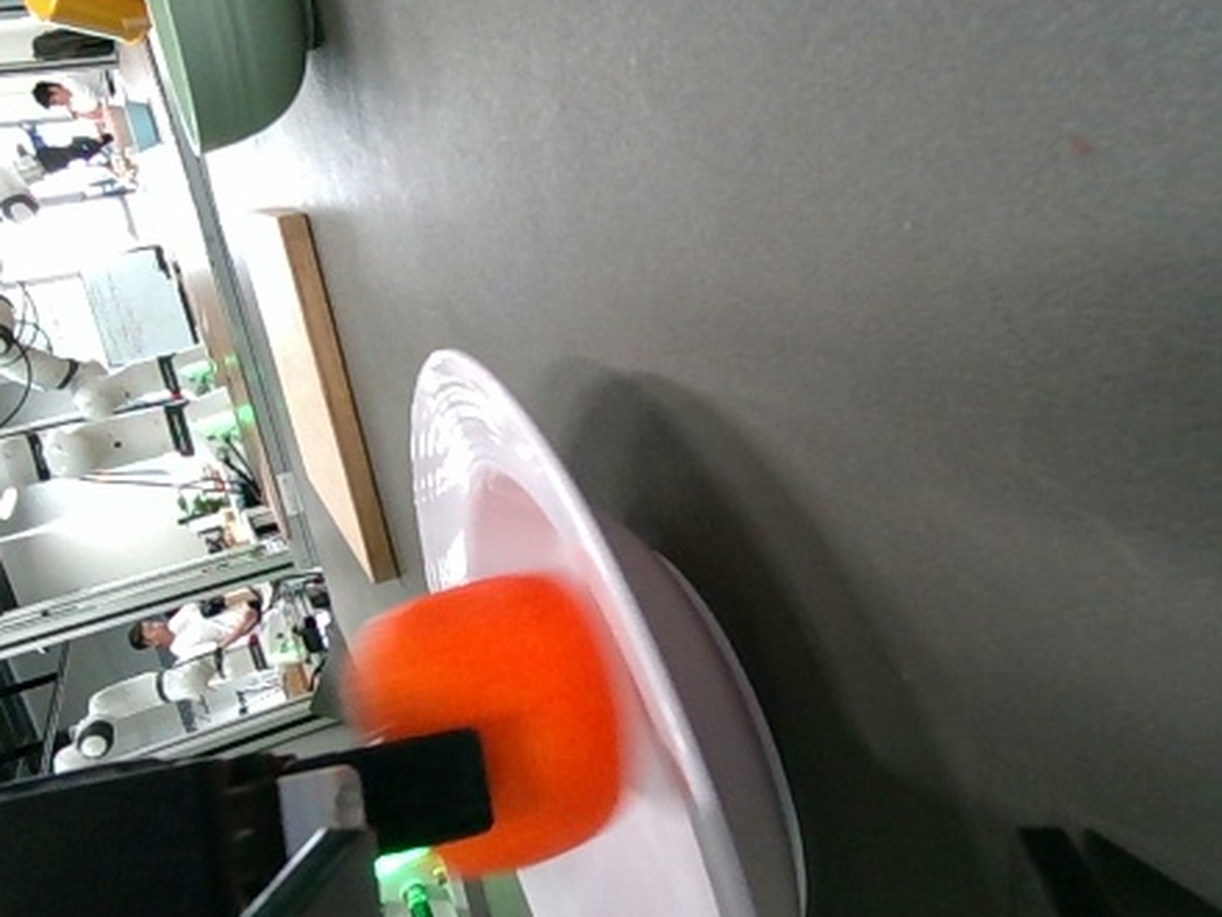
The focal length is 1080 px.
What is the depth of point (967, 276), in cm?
13.3
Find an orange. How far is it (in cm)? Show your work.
Pixel: (504, 721)
Endpoints: (440, 594), (569, 852)
Span in the image = √((569 - 440)² + (852 - 594)²) = 288 px
Real span ≈ 6.5 cm
Distance from the camera = focal length · real span / span in the image = 1080 · 6.5 / 288 = 24.4 cm
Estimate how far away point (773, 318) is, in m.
0.177
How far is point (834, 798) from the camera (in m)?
0.205
